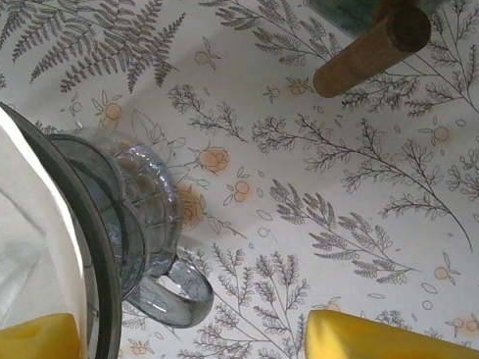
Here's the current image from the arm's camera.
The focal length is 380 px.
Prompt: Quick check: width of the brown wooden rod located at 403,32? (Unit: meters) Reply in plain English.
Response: Around 0.018m, I'd say.

